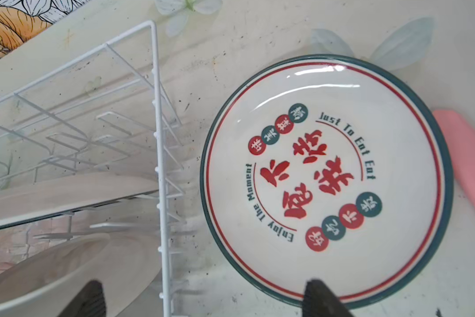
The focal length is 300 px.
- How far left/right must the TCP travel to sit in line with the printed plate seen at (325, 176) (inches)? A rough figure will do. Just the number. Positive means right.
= 4
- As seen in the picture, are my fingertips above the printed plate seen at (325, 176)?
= no
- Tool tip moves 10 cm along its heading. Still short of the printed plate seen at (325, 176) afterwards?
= yes
